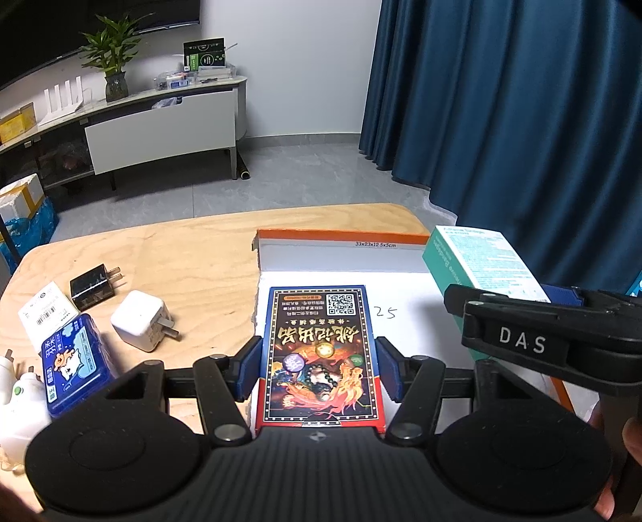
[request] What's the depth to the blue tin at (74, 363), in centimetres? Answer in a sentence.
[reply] The range from the camera to the blue tin at (74, 363) is 14.8 cm.
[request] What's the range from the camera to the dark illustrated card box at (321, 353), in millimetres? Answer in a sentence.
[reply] In camera coordinates, the dark illustrated card box at (321, 353) has a depth of 135 mm.
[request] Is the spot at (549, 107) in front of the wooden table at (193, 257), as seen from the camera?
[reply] no
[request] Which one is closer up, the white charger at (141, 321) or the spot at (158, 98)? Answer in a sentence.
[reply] From the camera's viewpoint, the closer of the white charger at (141, 321) and the spot at (158, 98) is the white charger at (141, 321).
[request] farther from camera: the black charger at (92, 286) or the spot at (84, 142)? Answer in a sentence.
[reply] When the black charger at (92, 286) and the spot at (84, 142) are compared by camera distance, the farther is the spot at (84, 142).
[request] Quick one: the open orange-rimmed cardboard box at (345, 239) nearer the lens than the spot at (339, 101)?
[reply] yes
